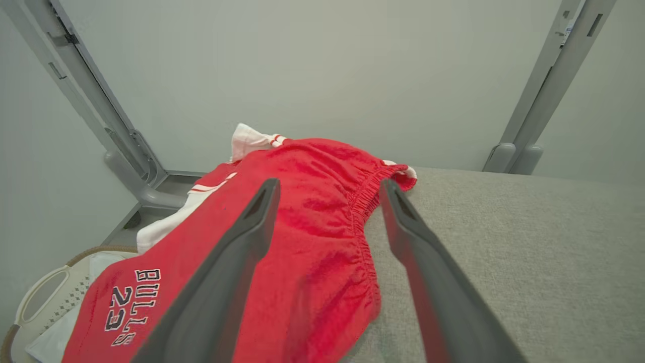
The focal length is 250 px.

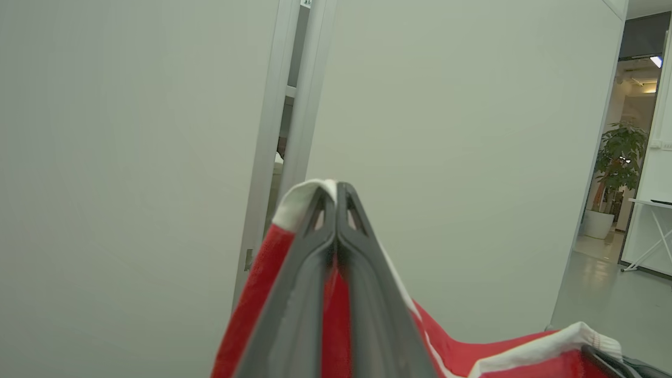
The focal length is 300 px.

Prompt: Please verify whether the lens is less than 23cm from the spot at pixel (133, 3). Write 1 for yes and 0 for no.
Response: 0

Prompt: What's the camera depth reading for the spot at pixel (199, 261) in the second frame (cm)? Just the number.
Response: 41.5

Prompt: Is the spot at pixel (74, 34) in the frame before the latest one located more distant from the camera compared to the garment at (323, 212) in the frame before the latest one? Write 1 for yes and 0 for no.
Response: 1

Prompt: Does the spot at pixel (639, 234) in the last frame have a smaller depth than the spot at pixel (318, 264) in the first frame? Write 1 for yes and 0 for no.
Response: 0

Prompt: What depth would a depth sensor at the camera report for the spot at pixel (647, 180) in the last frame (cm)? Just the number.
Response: 271.7

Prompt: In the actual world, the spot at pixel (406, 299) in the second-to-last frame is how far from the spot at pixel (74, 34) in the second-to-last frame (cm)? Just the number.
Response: 83.9

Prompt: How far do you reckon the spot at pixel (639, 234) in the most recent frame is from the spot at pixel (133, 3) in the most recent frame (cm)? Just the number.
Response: 398.5

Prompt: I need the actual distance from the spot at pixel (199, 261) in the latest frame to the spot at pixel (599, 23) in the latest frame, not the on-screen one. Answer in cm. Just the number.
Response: 118.0

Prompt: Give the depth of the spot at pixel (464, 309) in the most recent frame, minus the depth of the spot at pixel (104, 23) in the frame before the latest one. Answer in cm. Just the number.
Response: 21.2

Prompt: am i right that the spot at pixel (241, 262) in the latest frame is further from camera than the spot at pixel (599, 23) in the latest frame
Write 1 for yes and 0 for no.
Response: 0

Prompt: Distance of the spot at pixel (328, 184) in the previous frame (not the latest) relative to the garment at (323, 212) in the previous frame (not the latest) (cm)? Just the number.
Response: 2.8

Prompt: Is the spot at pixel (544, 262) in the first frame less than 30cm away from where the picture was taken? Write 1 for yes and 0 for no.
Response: 1

